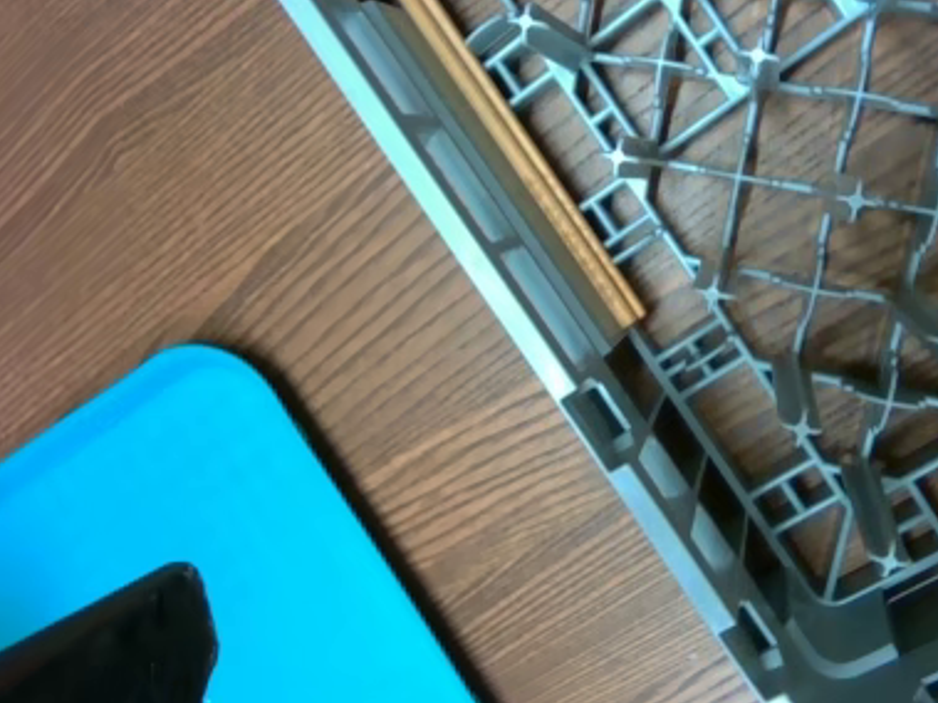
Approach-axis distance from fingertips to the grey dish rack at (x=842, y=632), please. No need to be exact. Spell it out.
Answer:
Seventeen centimetres
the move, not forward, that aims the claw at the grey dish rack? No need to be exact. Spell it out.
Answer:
Ten centimetres right and eighteen centimetres down
